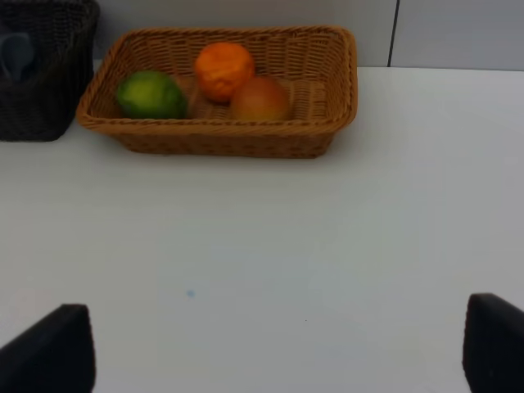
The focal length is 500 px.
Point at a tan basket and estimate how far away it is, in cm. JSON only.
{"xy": [229, 147], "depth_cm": 55.2}
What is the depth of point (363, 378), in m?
0.388
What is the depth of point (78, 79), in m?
0.608
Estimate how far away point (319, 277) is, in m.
0.455
